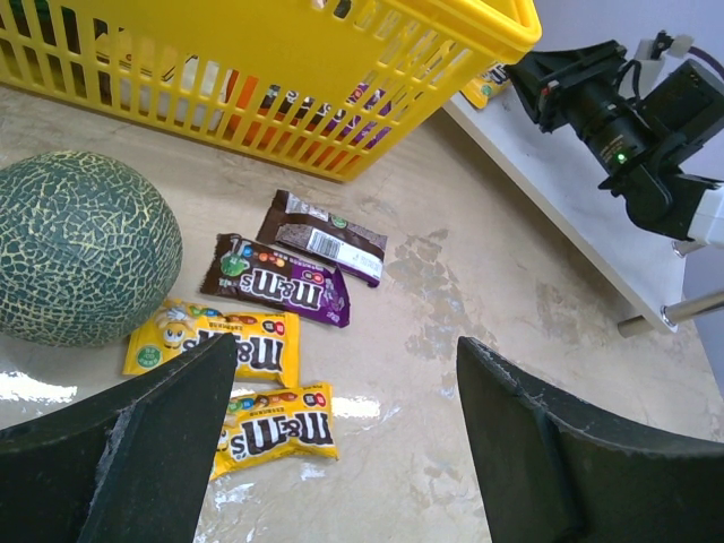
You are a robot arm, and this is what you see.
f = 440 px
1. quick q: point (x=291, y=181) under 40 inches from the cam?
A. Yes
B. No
A. Yes
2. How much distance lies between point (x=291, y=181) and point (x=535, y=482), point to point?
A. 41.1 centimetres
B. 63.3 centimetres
A. 41.1 centimetres
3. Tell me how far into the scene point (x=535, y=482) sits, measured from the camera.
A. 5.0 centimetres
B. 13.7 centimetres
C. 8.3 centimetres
C. 8.3 centimetres
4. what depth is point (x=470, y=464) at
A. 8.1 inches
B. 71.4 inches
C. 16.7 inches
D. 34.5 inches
C. 16.7 inches
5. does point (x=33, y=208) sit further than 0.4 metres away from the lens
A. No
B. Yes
A. No
